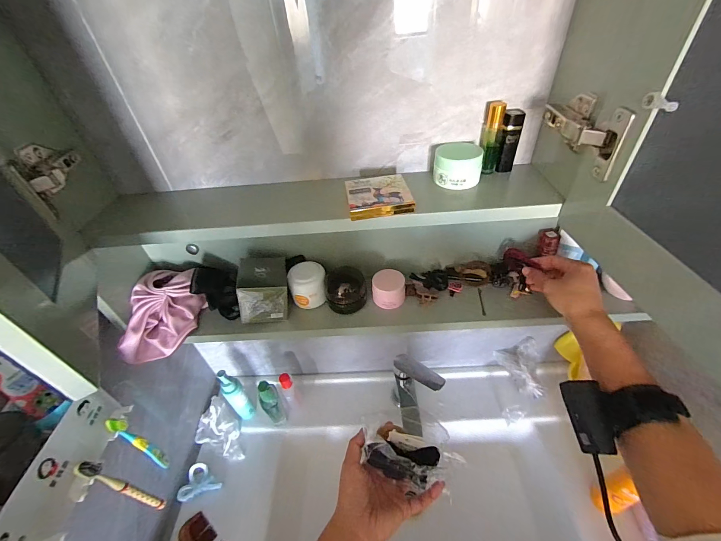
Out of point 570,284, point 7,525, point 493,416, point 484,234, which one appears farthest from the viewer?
point 493,416

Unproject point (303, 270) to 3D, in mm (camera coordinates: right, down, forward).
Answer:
(-85, 1, 482)

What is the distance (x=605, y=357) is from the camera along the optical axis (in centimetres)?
35.3

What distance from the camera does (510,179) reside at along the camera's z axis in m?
0.44

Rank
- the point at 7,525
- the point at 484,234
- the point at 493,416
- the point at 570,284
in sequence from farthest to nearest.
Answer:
the point at 493,416 > the point at 484,234 > the point at 570,284 > the point at 7,525

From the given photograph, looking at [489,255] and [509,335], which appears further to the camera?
[509,335]

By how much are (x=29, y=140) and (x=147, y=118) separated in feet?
0.39

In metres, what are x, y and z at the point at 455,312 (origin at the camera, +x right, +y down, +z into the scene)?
(0.149, 0.066, 0.499)

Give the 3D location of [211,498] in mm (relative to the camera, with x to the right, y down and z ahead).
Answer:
(-286, 437, 611)

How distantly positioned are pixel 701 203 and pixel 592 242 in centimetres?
20.2

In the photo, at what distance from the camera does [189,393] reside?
0.69 metres

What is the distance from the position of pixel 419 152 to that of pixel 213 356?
24.94 inches

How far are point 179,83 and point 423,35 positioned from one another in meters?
0.28

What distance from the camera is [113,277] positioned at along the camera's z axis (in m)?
0.46

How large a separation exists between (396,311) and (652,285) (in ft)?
1.03

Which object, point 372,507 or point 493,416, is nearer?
point 372,507

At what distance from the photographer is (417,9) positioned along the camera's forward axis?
0.33 m

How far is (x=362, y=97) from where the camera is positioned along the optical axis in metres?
0.38

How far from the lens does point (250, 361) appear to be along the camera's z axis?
74.9 cm

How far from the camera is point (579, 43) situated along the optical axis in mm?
349

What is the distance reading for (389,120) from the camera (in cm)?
40.0

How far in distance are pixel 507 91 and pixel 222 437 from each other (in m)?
0.80

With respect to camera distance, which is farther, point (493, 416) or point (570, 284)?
point (493, 416)
